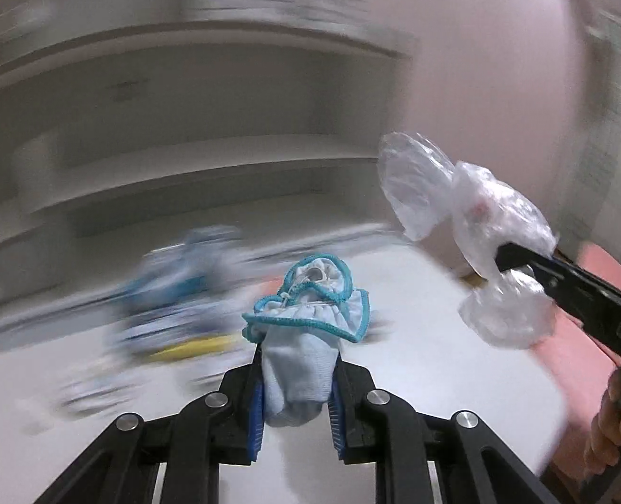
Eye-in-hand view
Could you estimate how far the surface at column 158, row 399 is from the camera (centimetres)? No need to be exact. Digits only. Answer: 20
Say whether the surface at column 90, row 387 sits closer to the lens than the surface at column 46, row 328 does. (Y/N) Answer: Y.
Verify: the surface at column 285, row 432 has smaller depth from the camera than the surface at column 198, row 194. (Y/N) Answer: Y.
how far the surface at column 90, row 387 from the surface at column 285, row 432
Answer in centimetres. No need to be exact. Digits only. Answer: 18
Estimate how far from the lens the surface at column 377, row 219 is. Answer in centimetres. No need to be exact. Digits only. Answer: 52
